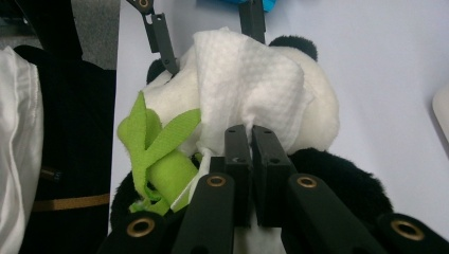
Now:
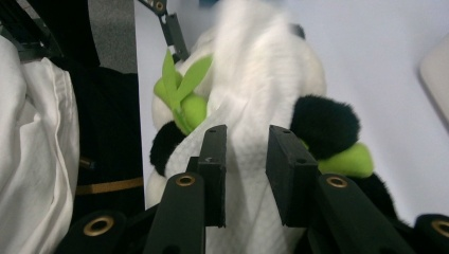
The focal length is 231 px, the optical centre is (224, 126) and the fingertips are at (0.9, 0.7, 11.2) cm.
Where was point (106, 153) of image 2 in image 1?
[74, 164]
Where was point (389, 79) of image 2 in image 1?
[399, 111]
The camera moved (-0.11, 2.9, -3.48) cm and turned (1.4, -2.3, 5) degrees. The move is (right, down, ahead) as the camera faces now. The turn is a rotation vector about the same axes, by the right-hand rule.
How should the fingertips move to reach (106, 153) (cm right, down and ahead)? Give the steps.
Same point in image 1: (74, 164)
Lens distortion: small
With the camera's turn undone = (74, 164) rotated by (-1.4, 2.3, -5) degrees = (90, 181)
Disparity in y = 181 - 153 = 28 px
Pixels from centre = 181 - 126 = 55 px
Depth = (focal length × move down - pixels from centre × move ahead) / disparity = (231 × 2.9 - 55 × (-3.48)) / 28 = (669.9 - (-191.4)) / 28 = 861.3 / 28 = 30.8 cm
Right of the camera ≈ -15.9 cm
Down from the camera ≈ 3.7 cm
From the fingertips = (right, down, depth) - fingertips = (-15.9, 3.7, 30.8) - (0.9, 0.7, 11.2) = (-16.8, 3.0, 19.6) cm
If I closed now, would that point be between the fingertips? no
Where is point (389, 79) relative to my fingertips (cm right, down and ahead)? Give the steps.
Same point in image 1: (399, 111)
Lens distortion: small
With the camera's turn undone = (399, 111) rotated by (-1.4, 2.3, -5) degrees = (412, 100)
Disparity in x = 412 - 389 = 23 px
Pixels from centre = 412 - 224 = 188 px
Depth = (focal length × move right - pixels from centre × move ahead) / disparity = (231 × (-0.11) - 188 × (-3.48)) / 23 = (-25.41 - (-654.24)) / 23 = 628.83 / 23 = 27.3 cm
Right of the camera ≈ 19.7 cm
Down from the camera ≈ -5.6 cm
From the fingertips = (right, down, depth) - fingertips = (19.7, -5.6, 27.3) - (0.9, 0.7, 11.2) = (18.8, -6.3, 16.1) cm
If I closed now, would that point be between the fingertips? no
